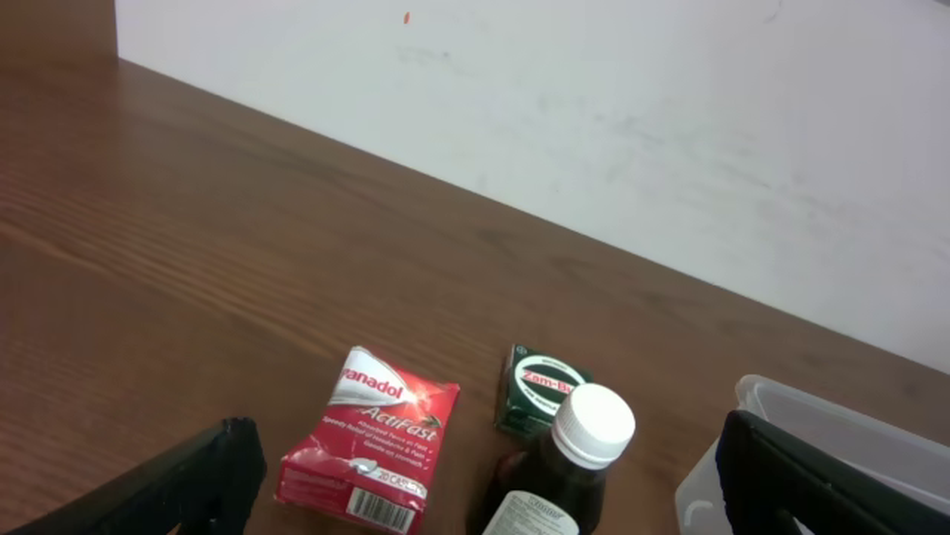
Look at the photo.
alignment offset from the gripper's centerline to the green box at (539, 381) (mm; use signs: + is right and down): (42, 143)
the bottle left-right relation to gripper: right
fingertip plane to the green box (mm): 193
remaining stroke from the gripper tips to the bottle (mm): 73
